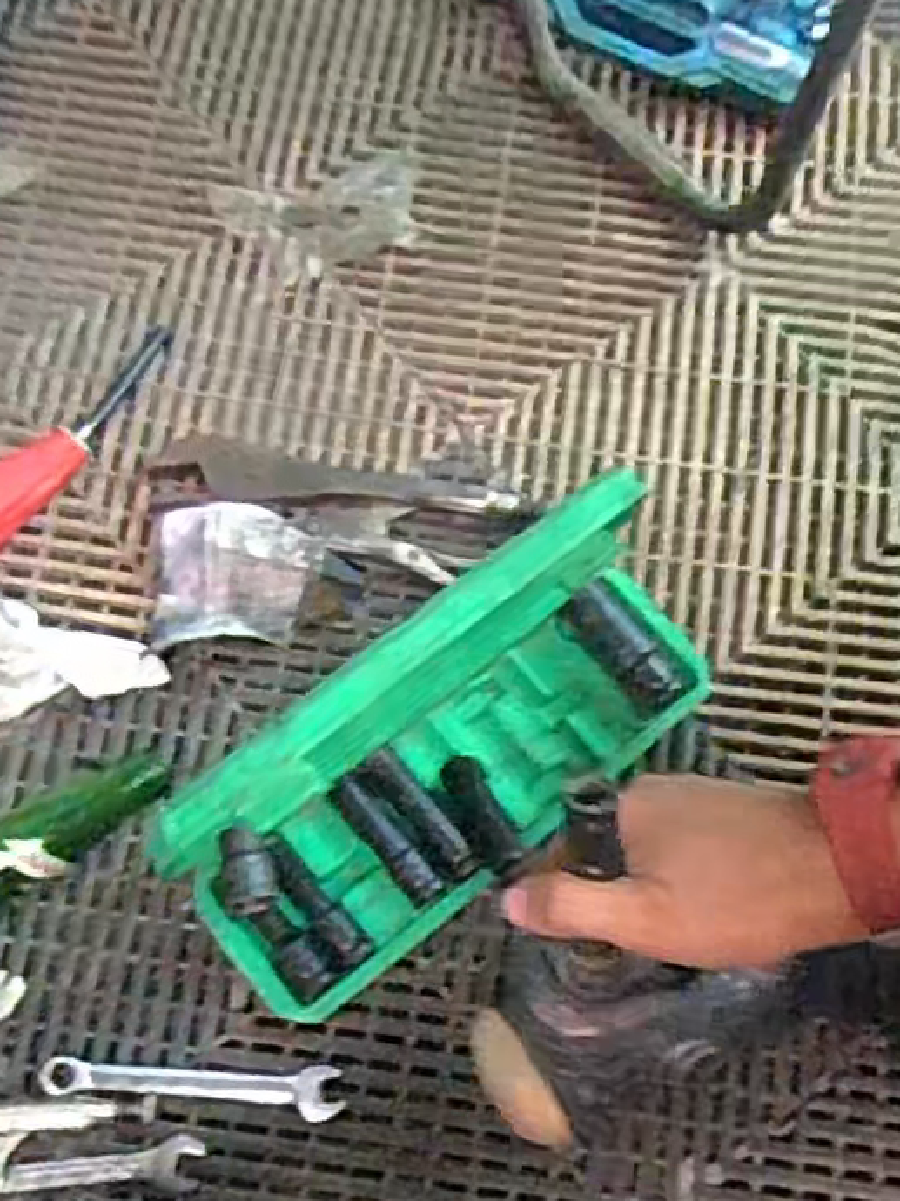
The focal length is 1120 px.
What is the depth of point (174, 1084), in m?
0.555
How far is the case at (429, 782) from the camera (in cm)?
54.6
